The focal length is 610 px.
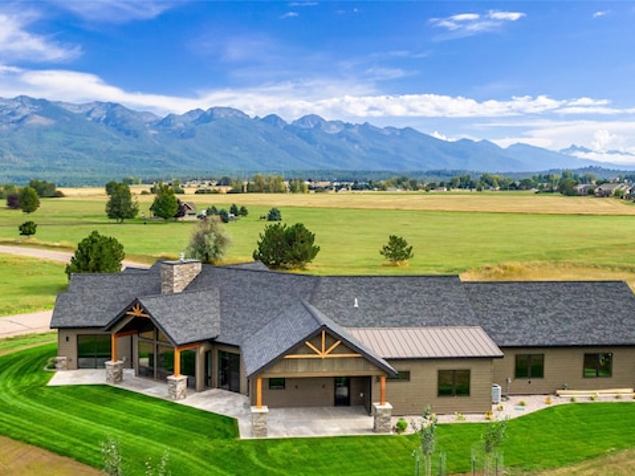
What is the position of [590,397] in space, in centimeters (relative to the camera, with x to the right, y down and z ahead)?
(1242, 724, 2825)

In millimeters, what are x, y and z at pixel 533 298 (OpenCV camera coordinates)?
(10659, 3015, 30583)

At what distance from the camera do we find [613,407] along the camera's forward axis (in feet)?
89.2

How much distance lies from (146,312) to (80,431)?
632 cm

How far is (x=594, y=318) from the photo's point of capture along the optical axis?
97.3 feet

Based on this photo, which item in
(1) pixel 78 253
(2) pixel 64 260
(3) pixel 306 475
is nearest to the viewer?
(3) pixel 306 475

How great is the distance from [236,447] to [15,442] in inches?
326

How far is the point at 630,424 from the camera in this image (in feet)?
82.0

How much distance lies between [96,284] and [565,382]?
966 inches

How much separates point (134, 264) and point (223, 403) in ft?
155

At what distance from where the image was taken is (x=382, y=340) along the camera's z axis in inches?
1061

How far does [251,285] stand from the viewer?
3117 cm

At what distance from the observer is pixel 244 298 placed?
30.4 metres

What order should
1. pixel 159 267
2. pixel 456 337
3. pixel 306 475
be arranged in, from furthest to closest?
pixel 159 267
pixel 456 337
pixel 306 475

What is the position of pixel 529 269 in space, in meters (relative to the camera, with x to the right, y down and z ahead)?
(22.20, 3.34, 64.88)

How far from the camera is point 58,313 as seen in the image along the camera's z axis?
31.6m

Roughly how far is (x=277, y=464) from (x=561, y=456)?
9911mm

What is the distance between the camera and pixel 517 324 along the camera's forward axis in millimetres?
29079

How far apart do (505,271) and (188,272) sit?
4169cm

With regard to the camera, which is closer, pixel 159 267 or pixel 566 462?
pixel 566 462

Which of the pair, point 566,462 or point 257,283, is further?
point 257,283

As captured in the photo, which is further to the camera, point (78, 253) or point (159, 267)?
point (78, 253)

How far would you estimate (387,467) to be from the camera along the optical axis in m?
20.7
